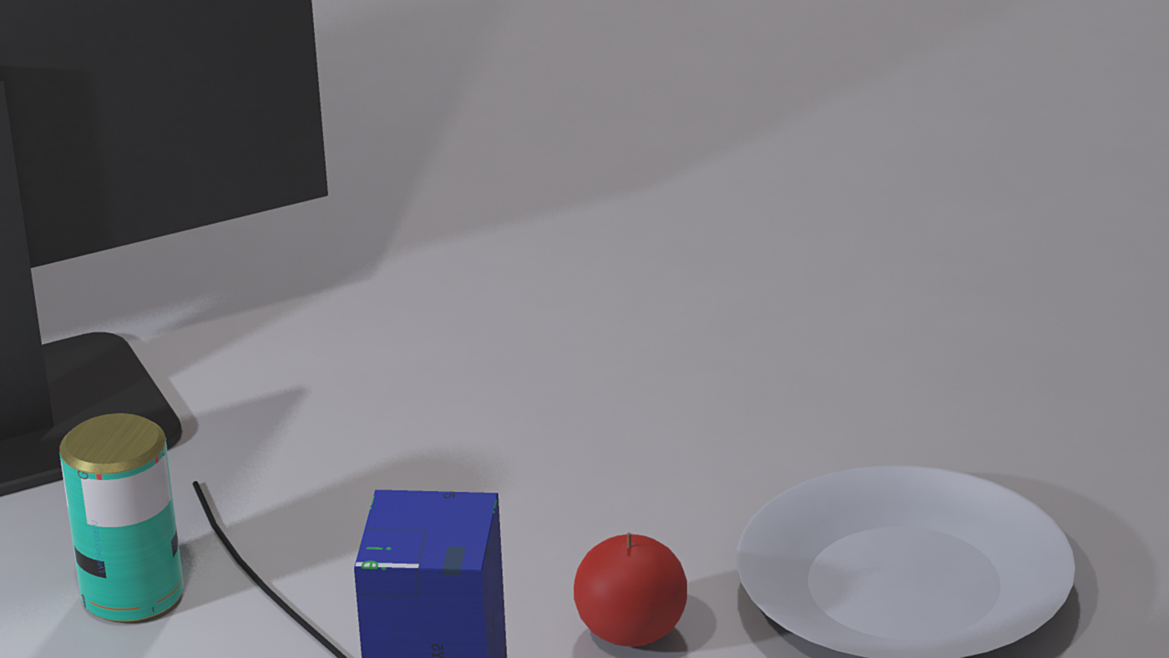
Which of the spot at (x=727, y=215) and the can at (x=122, y=517) is the camera farther from? Reply in plain English.
The spot at (x=727, y=215).
Need the farther of the plate at (x=905, y=563) and the spot at (x=337, y=174) from the camera. Reply in plain English.
The spot at (x=337, y=174) is farther.
So which is further, the spot at (x=1098, y=95) or the spot at (x=793, y=529)? Reply in plain English.
The spot at (x=1098, y=95) is further away.
Guess how far the spot at (x=59, y=58) is from the lens. Answer in m. Reply in plain English.
That's 1.94 metres.
How far does the camera sit from the spot at (x=1015, y=368)? Answer in m. Reply in plain English.
2.09 metres, roughly.
